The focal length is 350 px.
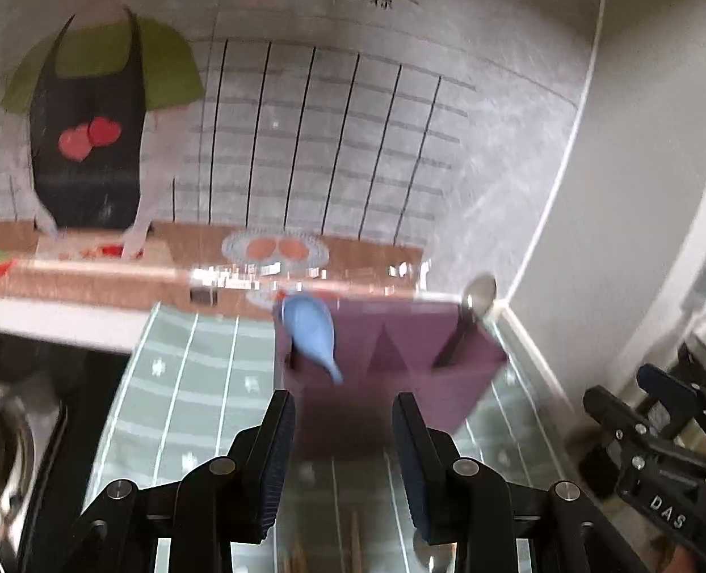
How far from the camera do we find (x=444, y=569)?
19.9 cm

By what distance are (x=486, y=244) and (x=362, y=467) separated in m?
0.29

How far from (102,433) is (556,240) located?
520 mm

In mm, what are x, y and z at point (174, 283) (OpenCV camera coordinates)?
(-203, -6, 362)

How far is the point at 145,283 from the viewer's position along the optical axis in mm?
354

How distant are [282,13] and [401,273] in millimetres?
310

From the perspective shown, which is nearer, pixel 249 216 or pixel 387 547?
pixel 387 547

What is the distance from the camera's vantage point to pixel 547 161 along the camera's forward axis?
1.145ft

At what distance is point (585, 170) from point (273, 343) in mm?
410

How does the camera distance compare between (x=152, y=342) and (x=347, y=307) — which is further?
(x=152, y=342)

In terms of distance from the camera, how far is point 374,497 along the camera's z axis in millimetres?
249

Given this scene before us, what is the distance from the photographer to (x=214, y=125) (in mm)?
289

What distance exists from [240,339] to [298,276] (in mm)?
96

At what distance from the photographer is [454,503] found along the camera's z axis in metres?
0.07

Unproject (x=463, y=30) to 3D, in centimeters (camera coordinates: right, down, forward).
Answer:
(10.9, -25.2, 26.3)

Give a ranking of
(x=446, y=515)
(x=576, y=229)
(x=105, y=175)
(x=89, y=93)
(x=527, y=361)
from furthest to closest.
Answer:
1. (x=527, y=361)
2. (x=576, y=229)
3. (x=105, y=175)
4. (x=89, y=93)
5. (x=446, y=515)

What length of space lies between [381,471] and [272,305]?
21.9 cm

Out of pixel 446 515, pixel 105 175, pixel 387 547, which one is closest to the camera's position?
pixel 446 515

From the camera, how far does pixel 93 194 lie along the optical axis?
296 millimetres

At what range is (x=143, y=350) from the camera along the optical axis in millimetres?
309

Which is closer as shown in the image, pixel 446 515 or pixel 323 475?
pixel 446 515

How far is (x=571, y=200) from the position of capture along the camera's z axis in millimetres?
344

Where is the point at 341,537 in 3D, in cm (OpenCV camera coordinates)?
(-0.7, 18.9, 21.5)
